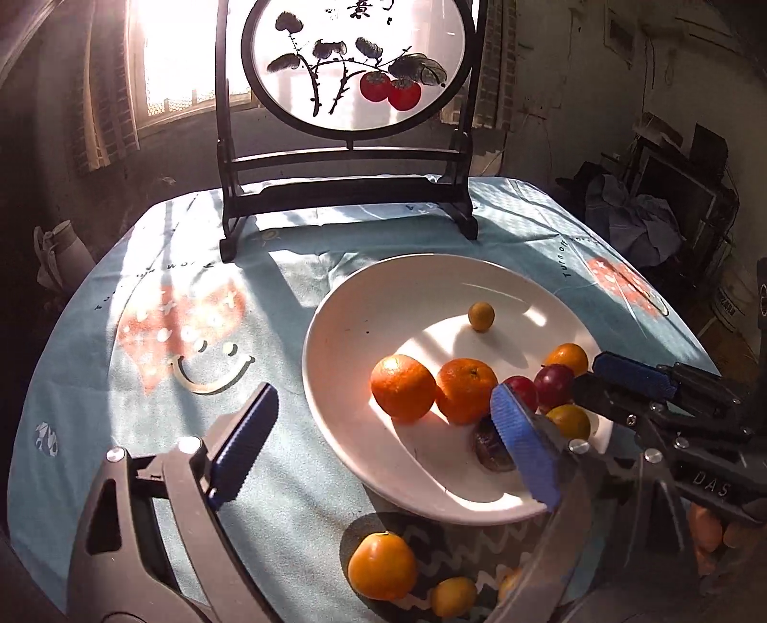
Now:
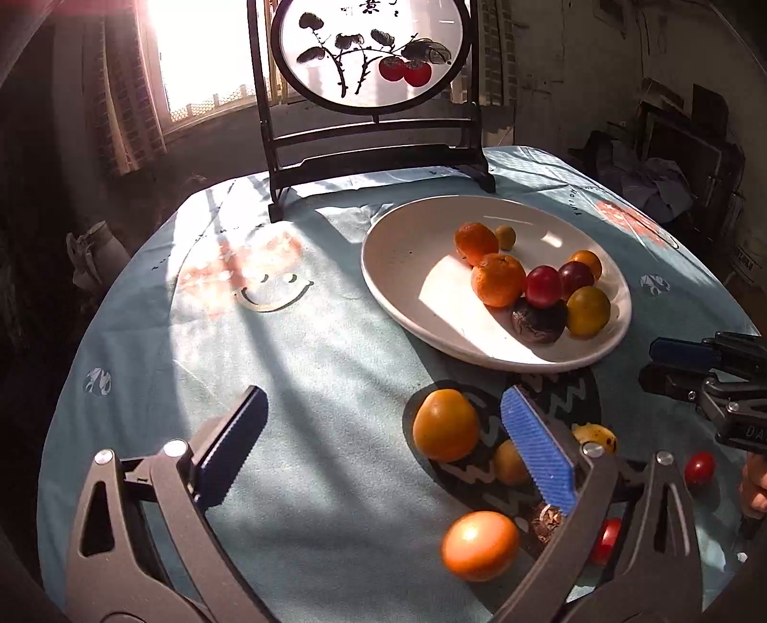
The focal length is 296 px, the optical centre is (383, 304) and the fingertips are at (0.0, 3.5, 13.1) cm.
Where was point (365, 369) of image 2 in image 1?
[302, 488]
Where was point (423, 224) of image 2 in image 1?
[387, 292]
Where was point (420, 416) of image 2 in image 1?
[357, 559]
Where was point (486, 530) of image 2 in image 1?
out of view
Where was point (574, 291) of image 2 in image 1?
[552, 407]
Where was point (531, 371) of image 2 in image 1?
[481, 524]
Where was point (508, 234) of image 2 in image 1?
[486, 314]
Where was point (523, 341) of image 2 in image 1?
[481, 469]
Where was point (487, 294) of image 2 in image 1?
[449, 410]
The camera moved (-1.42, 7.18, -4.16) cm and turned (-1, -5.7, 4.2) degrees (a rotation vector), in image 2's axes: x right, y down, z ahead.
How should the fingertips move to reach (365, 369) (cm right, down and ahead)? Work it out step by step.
Match in image 1: (302, 488)
Lens distortion: too large to triangulate
Estimated depth ≈ 20.5 cm
Right of the camera = (x - centre x) * depth / focal length = (365 - 383) * 20.5 / 296 = -1.2 cm
Down from the camera = (y - centre y) * depth / focal length = (369 - 304) * 20.5 / 296 = 4.5 cm
From the fingertips = (right, down, depth) - fingertips = (-1.2, 4.5, 20.5) - (0.0, 3.5, 13.1) = (-1.2, 1.0, 7.4) cm
Between the fingers? no
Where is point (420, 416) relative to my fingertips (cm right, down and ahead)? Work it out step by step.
Match in image 1: (357, 559)
Lens distortion: too large to triangulate
Estimated depth ≈ 15.2 cm
Right of the camera ≈ 2.0 cm
Down from the camera ≈ 6.1 cm
From the fingertips = (right, down, depth) - fingertips = (2.0, 6.1, 15.2) - (0.0, 3.5, 13.1) = (2.0, 2.6, 2.1) cm
Between the fingers? no
